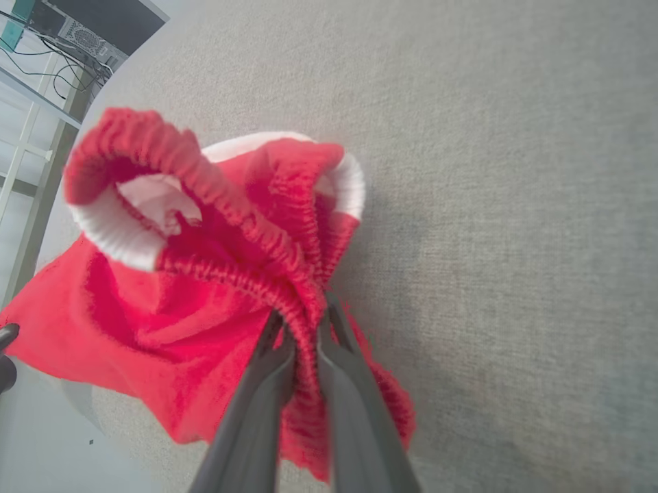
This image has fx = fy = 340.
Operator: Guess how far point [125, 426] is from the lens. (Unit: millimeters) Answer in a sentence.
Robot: Point [125, 426] sits 223 mm from the camera.
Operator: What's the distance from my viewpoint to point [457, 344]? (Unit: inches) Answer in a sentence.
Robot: Seen from the camera, point [457, 344] lies at a depth of 4.5 in.
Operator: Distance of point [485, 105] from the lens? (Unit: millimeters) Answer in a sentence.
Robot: The distance from the camera to point [485, 105] is 131 mm.
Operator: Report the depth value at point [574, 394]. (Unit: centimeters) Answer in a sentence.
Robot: Point [574, 394] sits 9.5 cm from the camera.
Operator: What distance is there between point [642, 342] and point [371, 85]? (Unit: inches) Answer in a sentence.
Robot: Point [371, 85] lies at a distance from point [642, 342] of about 5.7 in.
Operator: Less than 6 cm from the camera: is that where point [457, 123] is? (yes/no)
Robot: no
